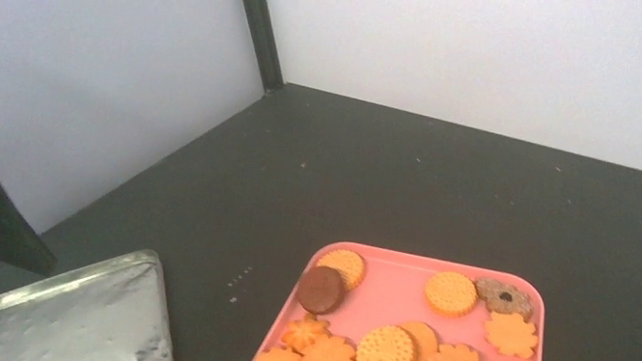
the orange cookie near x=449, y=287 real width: 4.5 centimetres
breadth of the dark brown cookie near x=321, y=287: 4.4 centimetres
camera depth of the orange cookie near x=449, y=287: 38.2 centimetres
